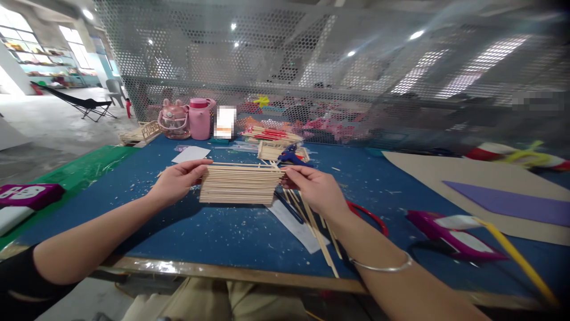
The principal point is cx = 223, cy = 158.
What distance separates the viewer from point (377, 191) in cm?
38.3

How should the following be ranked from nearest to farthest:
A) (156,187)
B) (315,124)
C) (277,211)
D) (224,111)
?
(156,187) < (277,211) < (224,111) < (315,124)

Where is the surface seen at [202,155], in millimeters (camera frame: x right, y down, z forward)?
(-73, -14, 488)

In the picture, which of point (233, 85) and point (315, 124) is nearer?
point (233, 85)

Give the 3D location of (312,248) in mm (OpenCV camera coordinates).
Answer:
(148, 200, 237)

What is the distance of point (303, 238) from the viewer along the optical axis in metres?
0.250

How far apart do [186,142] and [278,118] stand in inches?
18.97

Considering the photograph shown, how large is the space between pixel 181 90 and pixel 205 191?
1.662 feet

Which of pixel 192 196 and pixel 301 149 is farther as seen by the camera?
pixel 301 149

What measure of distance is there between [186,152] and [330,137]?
2.075 ft

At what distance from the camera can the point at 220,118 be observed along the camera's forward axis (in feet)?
1.924

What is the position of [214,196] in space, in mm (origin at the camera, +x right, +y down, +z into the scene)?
(-18, 100, 281)

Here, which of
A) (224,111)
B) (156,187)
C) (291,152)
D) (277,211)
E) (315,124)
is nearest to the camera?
(156,187)

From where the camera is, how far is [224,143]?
0.579 m

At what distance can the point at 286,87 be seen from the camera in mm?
504

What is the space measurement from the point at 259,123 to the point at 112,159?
2.144 feet

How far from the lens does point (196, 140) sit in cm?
59.7

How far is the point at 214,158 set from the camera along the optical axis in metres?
0.478

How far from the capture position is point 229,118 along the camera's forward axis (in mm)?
573

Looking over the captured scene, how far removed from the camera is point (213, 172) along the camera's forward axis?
267 mm

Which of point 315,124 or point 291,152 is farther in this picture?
point 315,124

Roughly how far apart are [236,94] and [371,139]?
664mm

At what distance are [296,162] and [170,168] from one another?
15.60 inches
